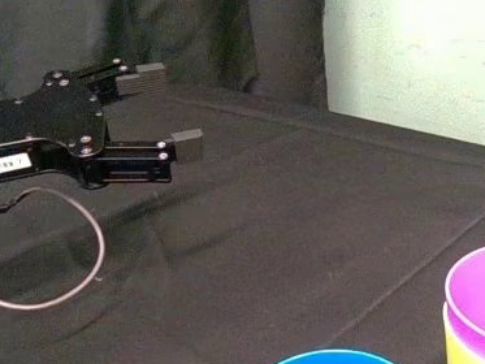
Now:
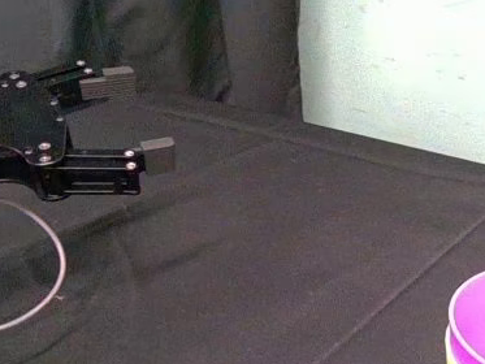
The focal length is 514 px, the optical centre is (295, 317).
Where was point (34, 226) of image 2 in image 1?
[76, 213]
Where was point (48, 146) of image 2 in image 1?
[89, 139]
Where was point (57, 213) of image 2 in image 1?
[97, 201]
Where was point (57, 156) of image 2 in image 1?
[97, 148]
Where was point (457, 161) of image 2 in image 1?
[476, 148]
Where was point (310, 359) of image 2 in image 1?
[327, 334]
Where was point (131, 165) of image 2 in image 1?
[163, 155]
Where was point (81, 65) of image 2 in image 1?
[117, 63]
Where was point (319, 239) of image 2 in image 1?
[339, 224]
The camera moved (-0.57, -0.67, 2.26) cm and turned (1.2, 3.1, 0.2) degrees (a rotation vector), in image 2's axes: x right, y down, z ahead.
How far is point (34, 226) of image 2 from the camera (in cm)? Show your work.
Match in image 1: (76, 213)
Lens distortion: small
Corrected for the turn = (76, 213) rotated by (-1.2, -3.1, -0.2) degrees = (43, 223)
Shift in x = 43 - 34 = 9 px, too small to triangulate
Depth by eye ≈ 45.0 cm
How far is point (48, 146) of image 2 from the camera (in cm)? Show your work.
Match in image 1: (89, 139)
Lens distortion: small
Corrected for the turn = (89, 139) rotated by (-1.2, -3.1, -0.2) degrees = (57, 148)
Shift in x = 57 - 48 = 9 px, too small to triangulate
Depth by eye ≈ 26.6 cm
